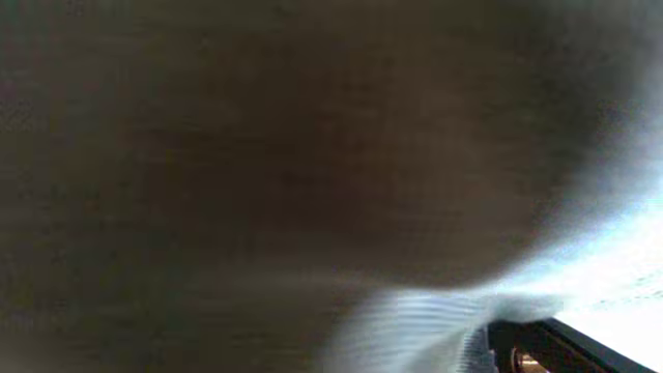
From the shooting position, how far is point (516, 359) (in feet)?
0.28

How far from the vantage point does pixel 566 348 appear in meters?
0.07
